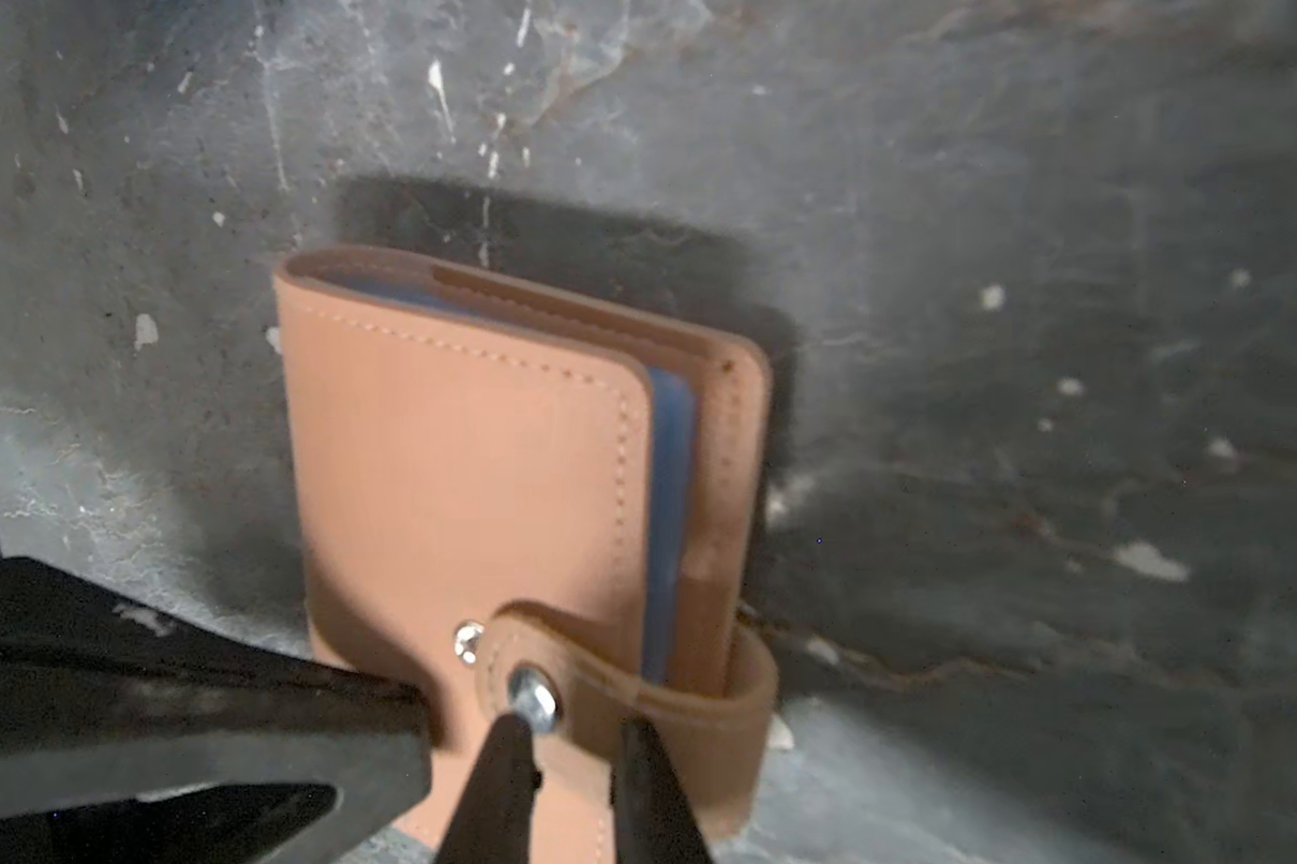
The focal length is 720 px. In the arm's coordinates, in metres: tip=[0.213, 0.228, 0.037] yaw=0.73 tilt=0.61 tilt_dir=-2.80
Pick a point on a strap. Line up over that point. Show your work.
Strap: at (690, 709)
Where the gripper would land: (581, 732)
Offset right in the picture: about 0.014 m
Offset up in the picture: about 0.006 m
Picture right, in the arm's axes = (cos(yaw), sin(yaw)) = (cos(0.73), sin(0.73)) = (0.745, 0.667)
Picture up, in the arm's axes = (-sin(yaw), cos(yaw)) = (-0.667, 0.745)
Move = offset right * picture right + offset up * picture up = 0.014 * (0.745, 0.667) + 0.006 * (-0.667, 0.745) = (0.006, 0.014) m
Goal = tip + move = (0.213, 0.228) + (0.006, 0.014) = (0.219, 0.242) m
Length of the move = sqrt(0.006^2 + 0.014^2) = 0.015 m
Lined up before moving (within 0.02 m)? 0.015 < 0.02, so yes
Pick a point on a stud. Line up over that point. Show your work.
Stud: at (467, 641)
Where the gripper would land: (581, 732)
Offset right in the picture: about -0.023 m
Offset up in the picture: about 0.002 m
Picture right, in the arm's axes = (cos(yaw), sin(yaw)) = (cos(0.73), sin(0.73)) = (0.745, 0.667)
Picture up, in the arm's axes = (-sin(yaw), cos(yaw)) = (-0.667, 0.745)
Move = offset right * picture right + offset up * picture up = -0.023 * (0.745, 0.667) + 0.002 * (-0.667, 0.745) = (-0.018, -0.014) m
Goal = tip + move = (0.213, 0.228) + (-0.018, -0.014) = (0.195, 0.214) m
Length of the move = sqrt((-0.018)^2 + (-0.014)^2) = 0.023 m
Lined up before moving (within 0.02 m)? 0.023 >= 0.02, so no
